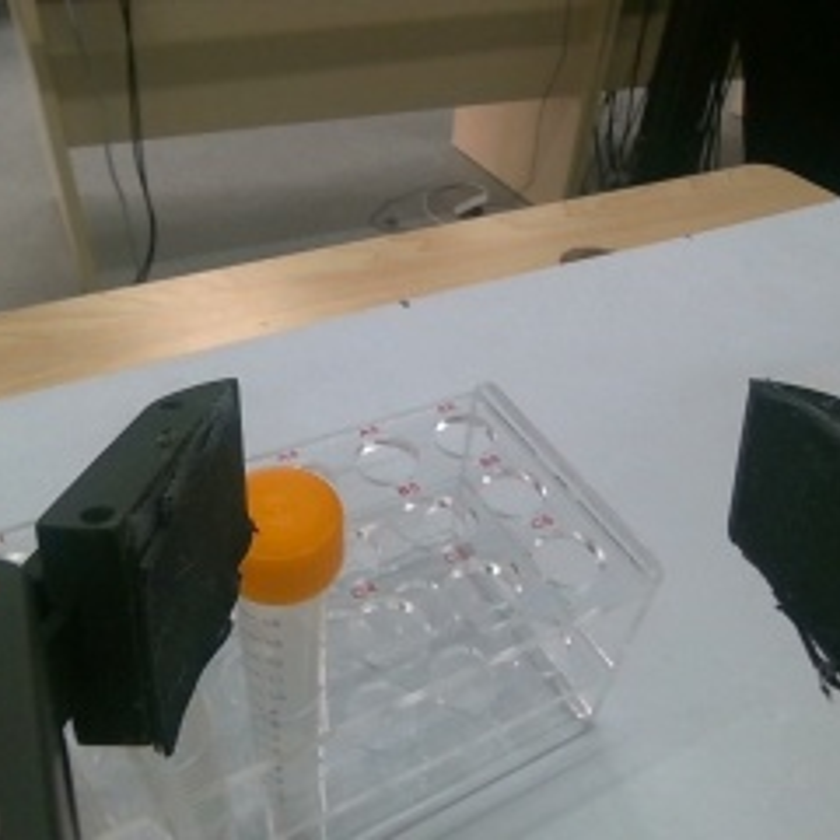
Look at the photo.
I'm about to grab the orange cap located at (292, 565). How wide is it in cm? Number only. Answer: 1.3
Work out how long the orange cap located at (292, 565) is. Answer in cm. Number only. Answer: 2.2
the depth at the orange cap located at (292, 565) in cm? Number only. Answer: 11.6
